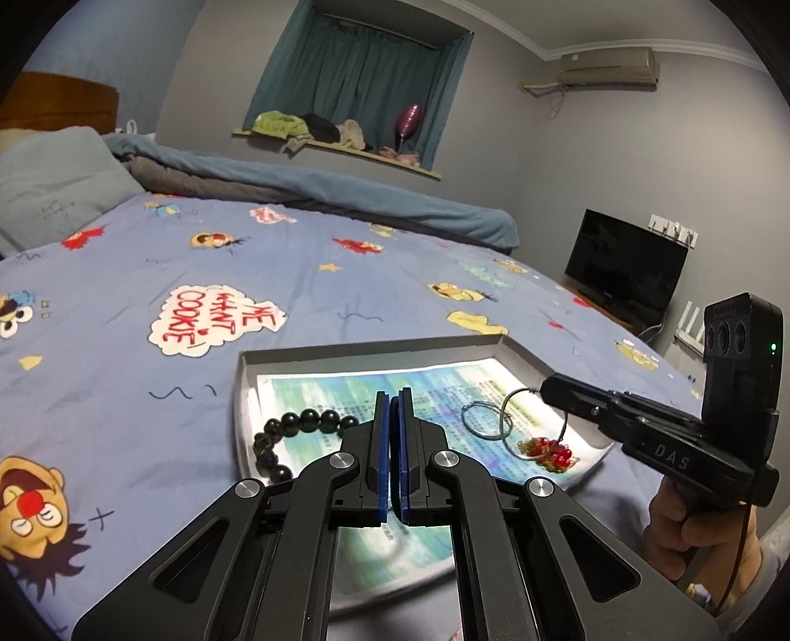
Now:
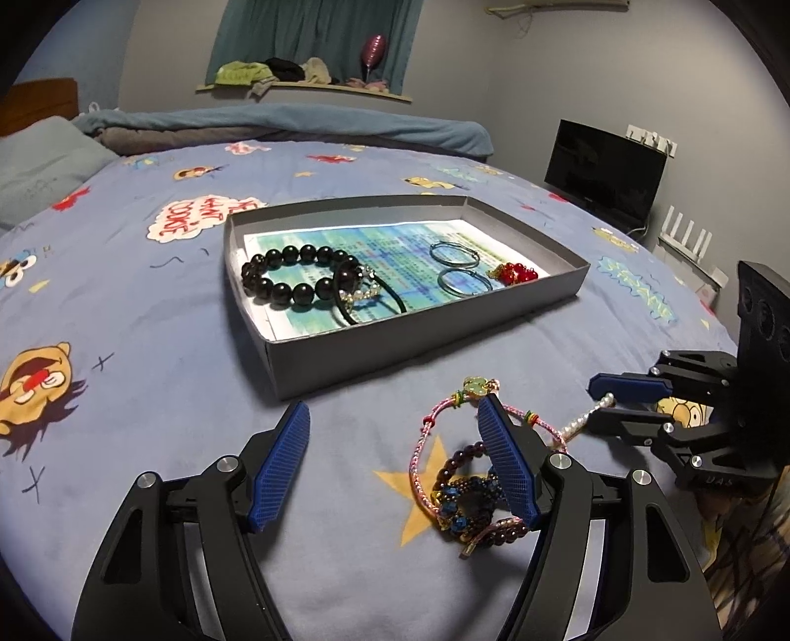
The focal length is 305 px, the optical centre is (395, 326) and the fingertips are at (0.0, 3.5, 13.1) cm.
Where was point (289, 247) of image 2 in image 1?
[309, 411]
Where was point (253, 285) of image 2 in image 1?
[268, 468]
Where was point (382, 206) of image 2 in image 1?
[413, 350]
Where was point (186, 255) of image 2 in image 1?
[190, 387]
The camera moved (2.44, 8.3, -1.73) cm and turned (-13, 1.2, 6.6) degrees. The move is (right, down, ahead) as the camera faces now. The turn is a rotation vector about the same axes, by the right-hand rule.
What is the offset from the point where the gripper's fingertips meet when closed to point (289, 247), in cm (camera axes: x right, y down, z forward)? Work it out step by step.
In image 1: (309, 411)
Lens distortion: too large to triangulate
Depth ≈ 22.8 cm
Right of the camera ≈ -8.5 cm
Down from the camera ≈ -6.3 cm
From the fingertips = (right, down, depth) − fingertips = (-8.5, -6.3, 22.8) − (0.0, 3.5, 13.1) = (-8.5, -9.8, 9.7) cm
Between the fingers? no
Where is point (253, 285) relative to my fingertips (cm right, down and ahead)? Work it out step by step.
In image 1: (268, 468)
Lens distortion: too large to triangulate
Depth ≈ 18.6 cm
Right of the camera ≈ -9.4 cm
Down from the camera ≈ -2.7 cm
From the fingertips = (right, down, depth) − fingertips = (-9.4, -2.7, 18.6) − (0.0, 3.5, 13.1) = (-9.4, -6.2, 5.5) cm
Between the fingers? no
